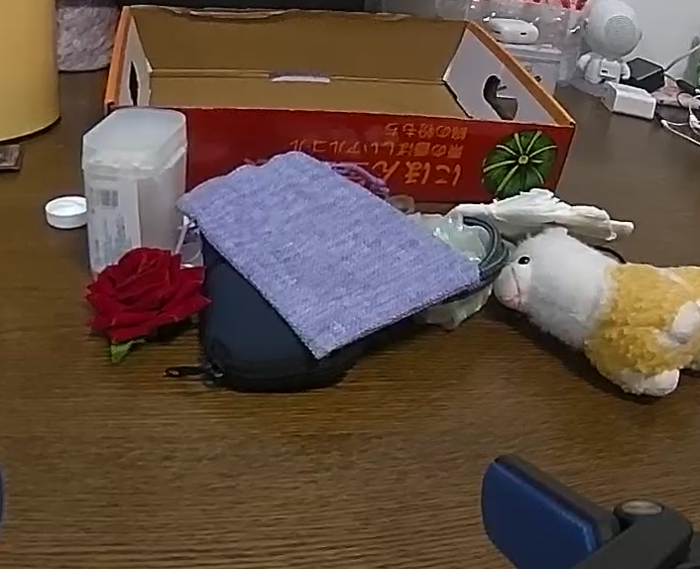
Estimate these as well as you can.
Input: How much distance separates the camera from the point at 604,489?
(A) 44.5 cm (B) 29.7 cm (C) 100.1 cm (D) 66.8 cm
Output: (B) 29.7 cm
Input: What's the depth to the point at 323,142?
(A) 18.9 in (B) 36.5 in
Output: (A) 18.9 in
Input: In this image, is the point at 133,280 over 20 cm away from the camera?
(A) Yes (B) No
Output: (A) Yes
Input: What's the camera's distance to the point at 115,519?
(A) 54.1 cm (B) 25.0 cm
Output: (B) 25.0 cm
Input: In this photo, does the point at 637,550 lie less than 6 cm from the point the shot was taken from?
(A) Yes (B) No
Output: (B) No
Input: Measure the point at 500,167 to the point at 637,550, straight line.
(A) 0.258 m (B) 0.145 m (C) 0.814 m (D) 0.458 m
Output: (D) 0.458 m
